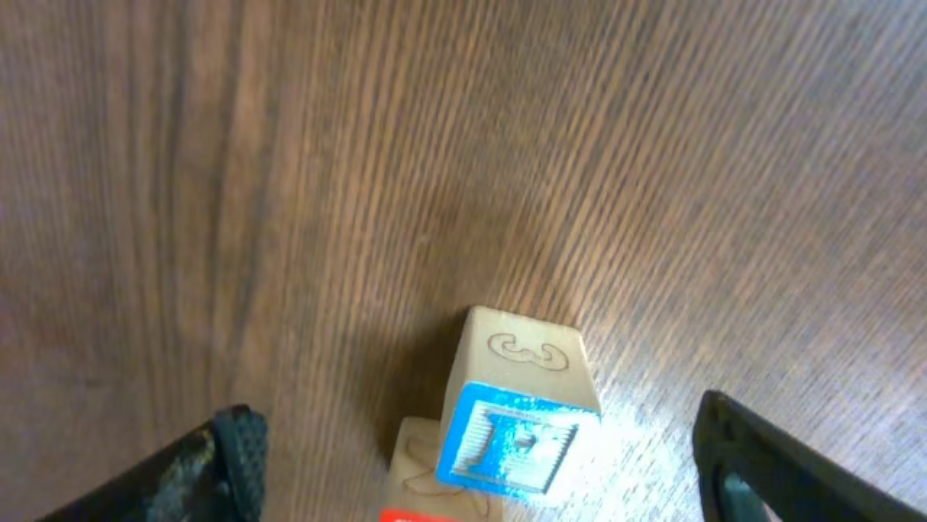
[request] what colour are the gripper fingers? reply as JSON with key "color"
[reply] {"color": "black"}
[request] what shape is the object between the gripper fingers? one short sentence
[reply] It's roughly cube-shaped.
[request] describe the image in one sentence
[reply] A wrist-camera view of a brown wood-grain surface, with a wooden block with a blue-bordered face between two dark gripper fingers and part of another block with a red edge at the bottom of the frame.
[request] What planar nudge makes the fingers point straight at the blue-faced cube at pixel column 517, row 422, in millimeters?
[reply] Roughly 12 mm to the right and 0 mm up.
